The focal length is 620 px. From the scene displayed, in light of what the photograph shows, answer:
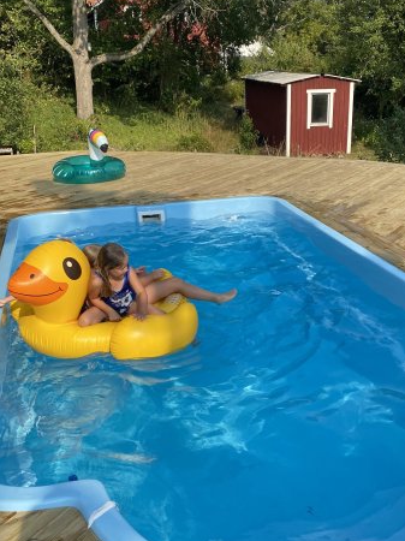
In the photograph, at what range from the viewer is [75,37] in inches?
803

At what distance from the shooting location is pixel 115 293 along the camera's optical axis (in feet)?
14.5

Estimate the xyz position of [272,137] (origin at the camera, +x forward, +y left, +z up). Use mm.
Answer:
(19734, -2197, 4137)

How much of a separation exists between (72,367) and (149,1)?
19.7 metres

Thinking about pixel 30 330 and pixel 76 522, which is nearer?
pixel 76 522

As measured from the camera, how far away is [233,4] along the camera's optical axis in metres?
20.4

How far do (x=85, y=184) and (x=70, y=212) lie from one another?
5.34ft

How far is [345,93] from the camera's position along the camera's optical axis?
19480mm

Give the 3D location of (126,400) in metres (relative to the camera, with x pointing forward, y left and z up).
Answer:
(4.22, 0.52, -0.89)

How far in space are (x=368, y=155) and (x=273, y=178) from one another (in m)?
11.8

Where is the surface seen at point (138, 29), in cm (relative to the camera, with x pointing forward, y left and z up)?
(2305, 224, 854)

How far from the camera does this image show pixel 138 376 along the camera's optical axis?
14.4 ft

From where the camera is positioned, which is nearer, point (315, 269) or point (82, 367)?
point (82, 367)

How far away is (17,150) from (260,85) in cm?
845

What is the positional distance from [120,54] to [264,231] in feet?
50.8

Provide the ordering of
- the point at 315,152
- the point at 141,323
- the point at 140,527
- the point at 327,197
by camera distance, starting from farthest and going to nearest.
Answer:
the point at 315,152
the point at 327,197
the point at 141,323
the point at 140,527

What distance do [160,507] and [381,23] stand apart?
22501 mm

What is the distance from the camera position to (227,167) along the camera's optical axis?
994 centimetres

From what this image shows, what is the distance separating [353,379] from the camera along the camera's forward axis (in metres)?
4.46

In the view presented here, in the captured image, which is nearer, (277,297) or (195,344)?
(195,344)

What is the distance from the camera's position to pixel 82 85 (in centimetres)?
2067

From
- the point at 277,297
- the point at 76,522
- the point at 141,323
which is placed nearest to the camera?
the point at 76,522

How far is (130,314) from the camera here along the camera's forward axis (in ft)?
14.8
